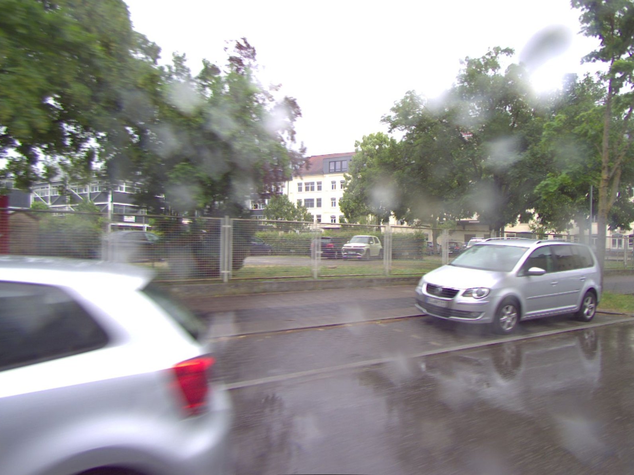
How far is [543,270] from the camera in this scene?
732 cm

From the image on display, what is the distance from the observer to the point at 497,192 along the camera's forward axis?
18.9 metres

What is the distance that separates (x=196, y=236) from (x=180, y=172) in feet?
8.76

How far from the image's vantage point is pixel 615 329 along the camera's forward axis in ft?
39.0

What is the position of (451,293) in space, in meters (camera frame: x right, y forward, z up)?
(2.37, 6.81, -0.95)

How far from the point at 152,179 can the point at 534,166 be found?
42.0ft

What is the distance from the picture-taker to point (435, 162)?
19.8 m

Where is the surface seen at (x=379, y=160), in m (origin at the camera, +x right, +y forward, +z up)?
(3.29, 20.62, 3.93)

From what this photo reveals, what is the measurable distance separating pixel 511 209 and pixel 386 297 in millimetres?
12587

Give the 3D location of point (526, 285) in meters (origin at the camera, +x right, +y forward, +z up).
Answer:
(3.86, 7.07, -0.86)

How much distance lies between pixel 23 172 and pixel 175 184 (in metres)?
9.24

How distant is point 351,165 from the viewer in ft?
129

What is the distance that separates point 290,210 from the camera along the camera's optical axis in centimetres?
6793

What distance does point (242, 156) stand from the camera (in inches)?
377

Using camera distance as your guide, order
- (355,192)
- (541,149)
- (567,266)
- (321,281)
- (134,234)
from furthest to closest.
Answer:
1. (355,192)
2. (541,149)
3. (321,281)
4. (134,234)
5. (567,266)

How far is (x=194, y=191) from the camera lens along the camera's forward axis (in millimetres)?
8993

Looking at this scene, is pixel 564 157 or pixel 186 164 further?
pixel 564 157

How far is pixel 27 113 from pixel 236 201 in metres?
5.98

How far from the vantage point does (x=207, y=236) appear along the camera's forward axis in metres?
11.4

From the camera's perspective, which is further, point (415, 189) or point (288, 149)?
point (415, 189)

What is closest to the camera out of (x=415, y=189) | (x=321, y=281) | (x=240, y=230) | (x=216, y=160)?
(x=216, y=160)

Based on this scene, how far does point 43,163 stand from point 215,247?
30.9ft

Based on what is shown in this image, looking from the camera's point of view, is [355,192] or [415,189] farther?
[355,192]
